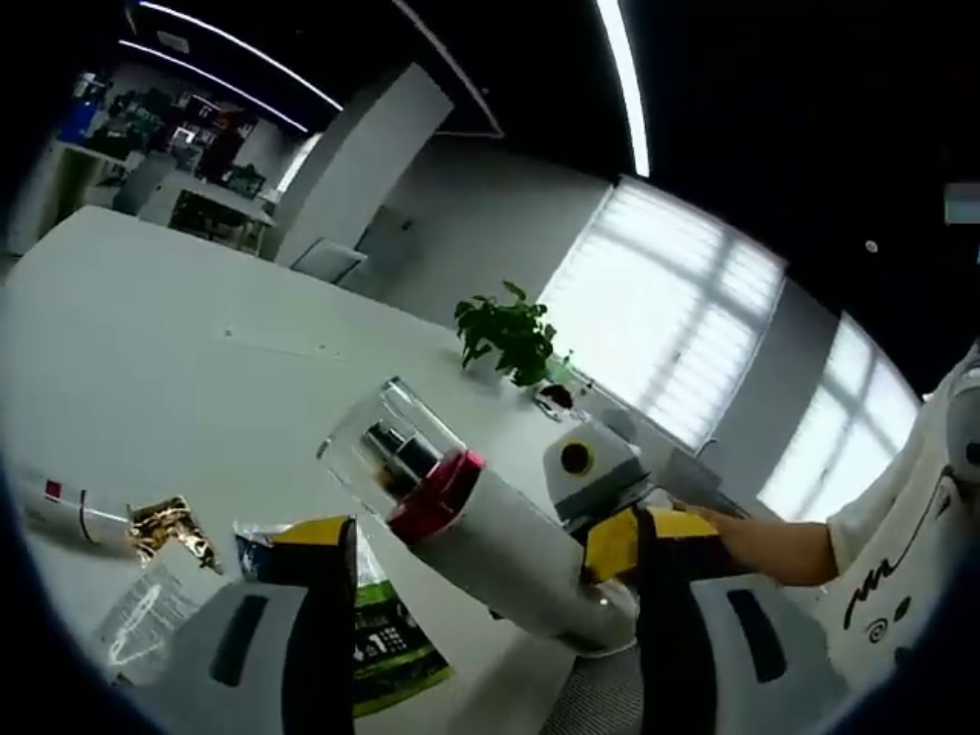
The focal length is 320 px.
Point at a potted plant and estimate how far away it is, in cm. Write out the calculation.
Location: (492, 325)
Edge pixels: (455, 314), (551, 346)
Apparent size = √((551 - 455)² + (346 - 314)²) = 101 px
True size ≈ 35.1 cm
Distance = focal length · true size / apparent size = 320 · 35.1 / 101 = 111.2 cm
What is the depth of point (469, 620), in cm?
21.3
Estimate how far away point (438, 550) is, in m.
0.099
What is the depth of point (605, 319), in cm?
242.1
